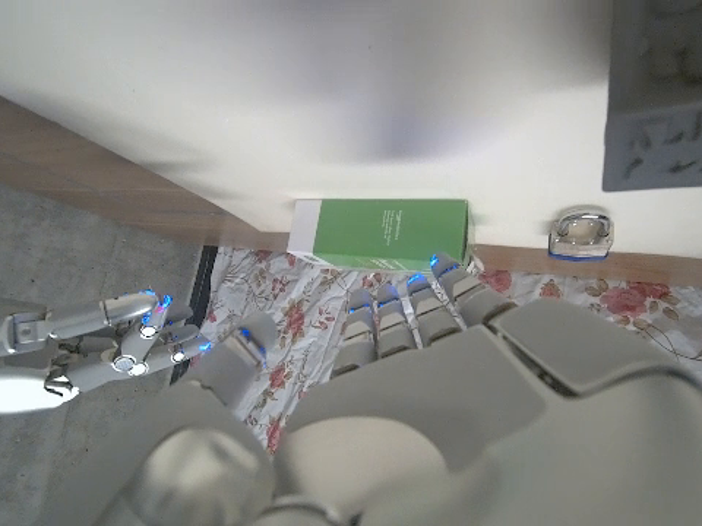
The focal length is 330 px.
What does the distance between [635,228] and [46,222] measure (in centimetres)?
95.7

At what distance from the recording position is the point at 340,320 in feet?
2.400

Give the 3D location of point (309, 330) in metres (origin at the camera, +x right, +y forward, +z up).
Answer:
(-0.090, 0.762, -0.144)

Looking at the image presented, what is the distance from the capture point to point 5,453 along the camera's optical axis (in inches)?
27.63

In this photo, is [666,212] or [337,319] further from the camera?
[337,319]

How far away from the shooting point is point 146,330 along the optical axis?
27.1 centimetres

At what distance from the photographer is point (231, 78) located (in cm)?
21.1

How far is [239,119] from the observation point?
10.01 inches

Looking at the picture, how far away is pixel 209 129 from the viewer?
0.910ft

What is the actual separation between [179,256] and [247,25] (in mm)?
882

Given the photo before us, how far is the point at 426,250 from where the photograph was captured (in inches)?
12.09

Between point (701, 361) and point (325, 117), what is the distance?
0.601 metres

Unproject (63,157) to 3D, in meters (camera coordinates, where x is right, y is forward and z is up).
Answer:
(-0.344, 0.440, 0.117)

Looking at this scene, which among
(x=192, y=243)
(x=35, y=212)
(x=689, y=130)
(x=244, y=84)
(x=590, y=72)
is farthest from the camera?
(x=192, y=243)

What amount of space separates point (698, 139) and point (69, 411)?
1.054 metres

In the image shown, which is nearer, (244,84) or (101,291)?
(244,84)

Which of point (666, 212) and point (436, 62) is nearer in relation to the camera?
point (436, 62)

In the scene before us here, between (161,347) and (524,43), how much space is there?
35.1 cm

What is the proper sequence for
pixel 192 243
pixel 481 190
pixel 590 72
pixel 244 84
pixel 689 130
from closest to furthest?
pixel 689 130
pixel 590 72
pixel 244 84
pixel 481 190
pixel 192 243

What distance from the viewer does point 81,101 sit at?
28.2cm

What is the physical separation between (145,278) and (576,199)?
929 millimetres

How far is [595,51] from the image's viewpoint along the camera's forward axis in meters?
0.132

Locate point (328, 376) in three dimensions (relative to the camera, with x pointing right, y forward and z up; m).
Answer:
(-0.045, 0.711, -0.225)
